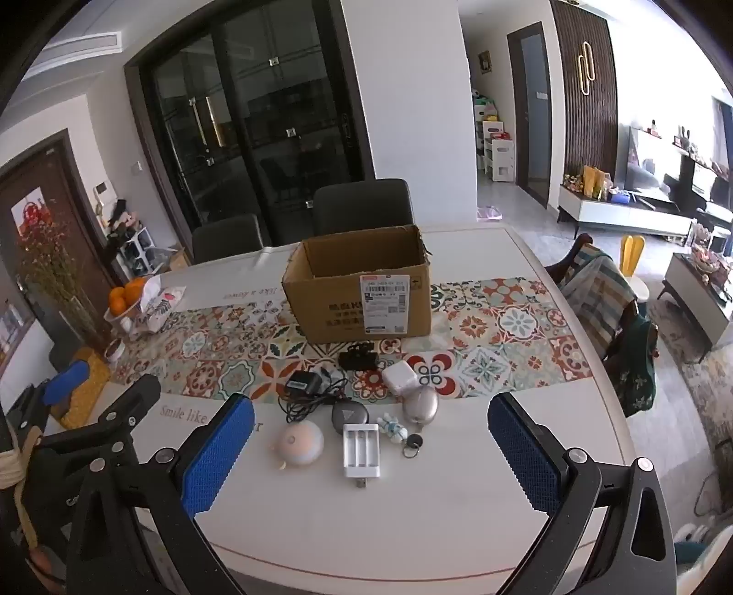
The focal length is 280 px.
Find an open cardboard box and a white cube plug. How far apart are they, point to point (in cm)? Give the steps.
Open cardboard box: pixel (362, 289), depth ~ 43.6 cm
White cube plug: pixel (400, 378), depth ~ 41.6 cm
Gap in the image plane ~ 14.6 cm
Depth gap = 43.6 - 41.6 = 2.0 cm
Straight-line distance = sqrt(gap in the image plane**2 + depth gap**2) = sqrt(14.6**2 + 2.0**2) = 14.7 cm
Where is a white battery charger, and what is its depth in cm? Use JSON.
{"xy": [361, 451], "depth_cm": 34.8}
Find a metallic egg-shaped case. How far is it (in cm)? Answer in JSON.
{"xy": [420, 405], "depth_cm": 37.6}
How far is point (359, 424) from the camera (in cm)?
35.8
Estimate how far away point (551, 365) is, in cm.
40.5
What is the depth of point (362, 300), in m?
0.451
